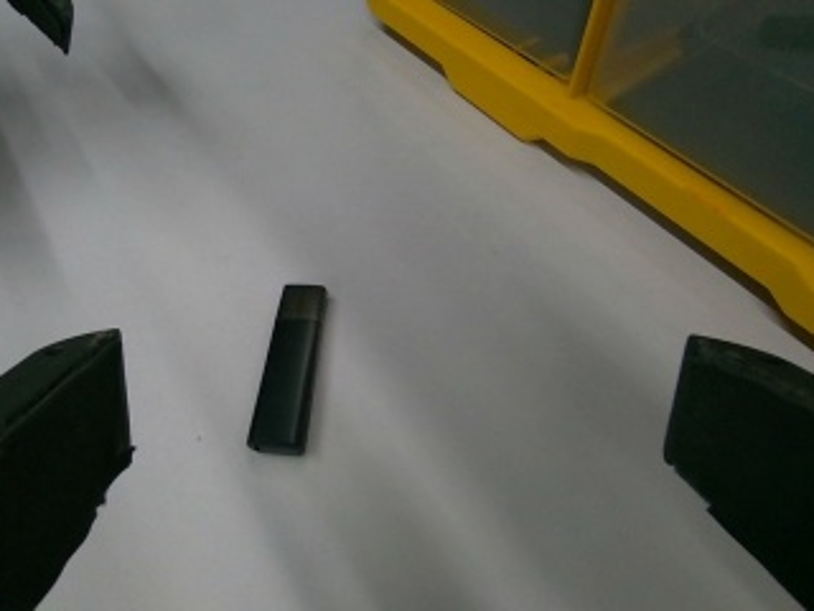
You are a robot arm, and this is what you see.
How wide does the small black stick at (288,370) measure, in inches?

0.6 inches

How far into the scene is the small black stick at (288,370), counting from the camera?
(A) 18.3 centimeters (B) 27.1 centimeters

A

